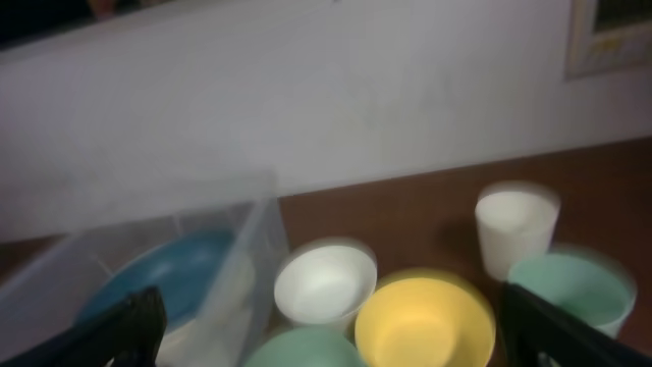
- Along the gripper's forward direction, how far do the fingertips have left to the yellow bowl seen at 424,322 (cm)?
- roughly 18.3 centimetres
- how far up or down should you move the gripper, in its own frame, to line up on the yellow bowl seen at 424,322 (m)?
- 0.207 metres down
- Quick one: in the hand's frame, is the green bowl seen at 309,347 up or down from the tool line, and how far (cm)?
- 21.3 centimetres down
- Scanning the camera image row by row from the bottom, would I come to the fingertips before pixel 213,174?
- yes
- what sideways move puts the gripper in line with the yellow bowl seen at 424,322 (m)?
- 0.105 metres to the right
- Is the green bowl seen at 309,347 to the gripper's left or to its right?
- left
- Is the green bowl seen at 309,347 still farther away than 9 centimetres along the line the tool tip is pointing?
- yes
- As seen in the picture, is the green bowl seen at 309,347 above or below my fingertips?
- below
